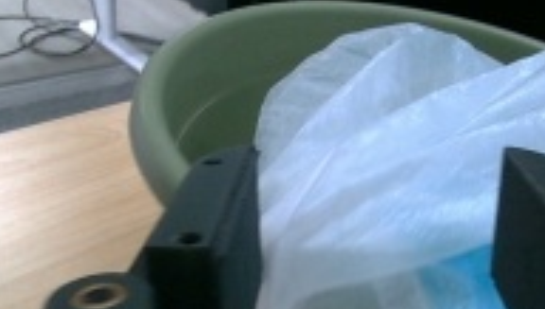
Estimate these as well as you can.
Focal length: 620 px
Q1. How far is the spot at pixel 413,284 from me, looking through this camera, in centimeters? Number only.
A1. 11.9

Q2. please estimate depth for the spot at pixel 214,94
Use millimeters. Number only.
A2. 241

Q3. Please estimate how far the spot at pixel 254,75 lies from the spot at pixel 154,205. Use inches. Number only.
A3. 9.2

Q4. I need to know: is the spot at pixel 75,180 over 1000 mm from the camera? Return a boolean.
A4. False

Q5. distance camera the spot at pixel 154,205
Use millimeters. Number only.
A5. 467

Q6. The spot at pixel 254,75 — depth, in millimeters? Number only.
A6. 260

